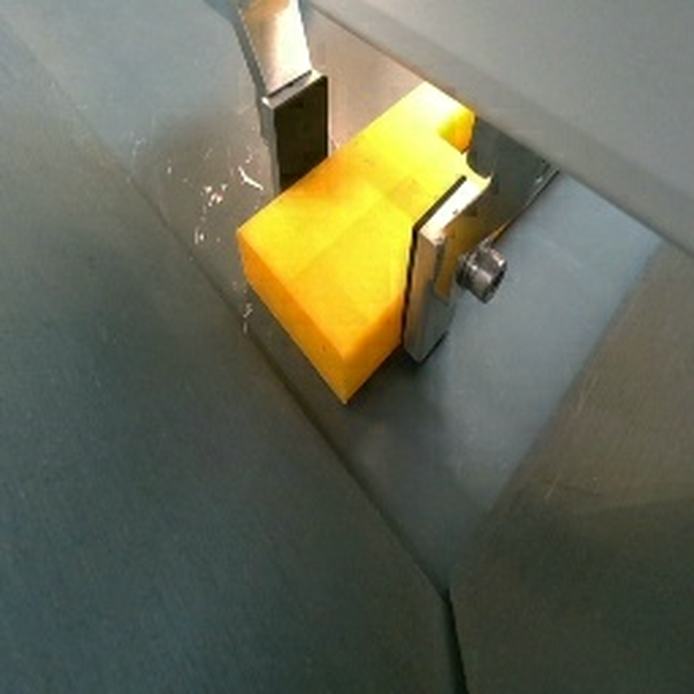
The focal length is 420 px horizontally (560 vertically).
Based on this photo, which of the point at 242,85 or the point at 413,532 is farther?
the point at 242,85

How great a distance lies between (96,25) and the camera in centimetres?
23.2

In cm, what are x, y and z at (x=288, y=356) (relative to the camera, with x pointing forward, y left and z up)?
(14.3, 1.7, -0.2)

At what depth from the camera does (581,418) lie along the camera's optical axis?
11.8 cm

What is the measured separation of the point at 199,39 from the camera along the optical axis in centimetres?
22.6

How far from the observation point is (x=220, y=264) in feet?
0.525

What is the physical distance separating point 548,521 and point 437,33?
0.086 metres

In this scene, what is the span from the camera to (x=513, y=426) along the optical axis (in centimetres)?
13.2

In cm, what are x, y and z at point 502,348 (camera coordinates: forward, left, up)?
(14.4, -5.6, 0.0)

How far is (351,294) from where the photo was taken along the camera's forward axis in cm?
13.4

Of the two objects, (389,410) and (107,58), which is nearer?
(389,410)

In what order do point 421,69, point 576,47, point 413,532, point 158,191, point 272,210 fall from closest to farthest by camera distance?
1. point 576,47
2. point 421,69
3. point 413,532
4. point 272,210
5. point 158,191

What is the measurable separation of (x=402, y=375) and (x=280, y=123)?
0.076 m

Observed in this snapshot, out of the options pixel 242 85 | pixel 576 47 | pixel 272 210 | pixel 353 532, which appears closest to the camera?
pixel 576 47

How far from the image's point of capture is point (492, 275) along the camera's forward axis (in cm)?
11.7

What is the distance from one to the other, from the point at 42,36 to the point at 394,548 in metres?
0.270

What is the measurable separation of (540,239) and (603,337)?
37mm

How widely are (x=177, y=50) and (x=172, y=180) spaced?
0.256 ft

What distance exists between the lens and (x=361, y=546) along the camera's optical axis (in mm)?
98

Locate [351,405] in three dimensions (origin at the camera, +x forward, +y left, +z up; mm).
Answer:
(135, -4, -14)

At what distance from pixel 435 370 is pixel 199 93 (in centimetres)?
15.5

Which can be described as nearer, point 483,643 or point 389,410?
point 483,643

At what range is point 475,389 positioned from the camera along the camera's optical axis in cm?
13.8
